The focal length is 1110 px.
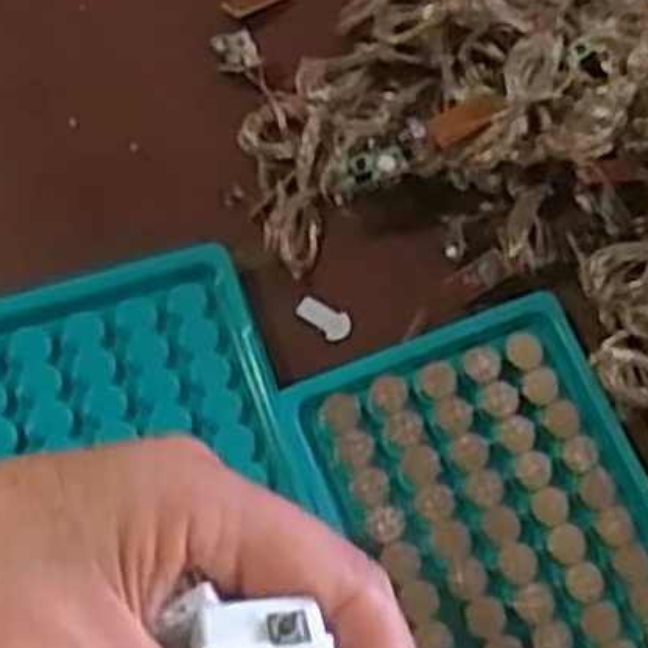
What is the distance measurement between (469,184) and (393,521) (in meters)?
0.11

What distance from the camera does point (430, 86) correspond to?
14.69 inches

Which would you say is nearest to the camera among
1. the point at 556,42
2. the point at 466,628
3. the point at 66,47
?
the point at 466,628

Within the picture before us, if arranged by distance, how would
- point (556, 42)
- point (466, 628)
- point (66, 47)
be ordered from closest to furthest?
point (466, 628)
point (556, 42)
point (66, 47)

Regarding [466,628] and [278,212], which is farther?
[278,212]

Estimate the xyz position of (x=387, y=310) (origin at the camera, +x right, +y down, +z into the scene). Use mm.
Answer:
(20, -4, 350)

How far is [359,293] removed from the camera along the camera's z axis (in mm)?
353

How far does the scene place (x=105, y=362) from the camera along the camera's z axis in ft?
1.09

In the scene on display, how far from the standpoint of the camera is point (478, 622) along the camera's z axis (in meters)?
0.31

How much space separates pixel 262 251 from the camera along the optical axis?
0.35m

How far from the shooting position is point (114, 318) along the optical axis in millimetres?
334

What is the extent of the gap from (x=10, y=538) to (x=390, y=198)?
0.18 meters

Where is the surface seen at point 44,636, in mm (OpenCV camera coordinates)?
(-52, 58, 212)

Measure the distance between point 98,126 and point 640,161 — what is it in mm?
179

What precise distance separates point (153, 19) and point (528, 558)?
22.0cm

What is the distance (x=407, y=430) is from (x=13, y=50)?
187mm

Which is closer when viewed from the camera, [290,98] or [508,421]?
[508,421]

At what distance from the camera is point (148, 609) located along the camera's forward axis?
8.77 inches

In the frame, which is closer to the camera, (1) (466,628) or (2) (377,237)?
(1) (466,628)

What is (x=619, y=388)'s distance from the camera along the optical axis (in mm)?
335

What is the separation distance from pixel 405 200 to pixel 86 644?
0.635ft

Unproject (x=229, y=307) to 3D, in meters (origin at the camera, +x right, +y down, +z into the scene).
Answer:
(-0.029, -0.005, 0.341)

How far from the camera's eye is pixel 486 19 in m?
0.37
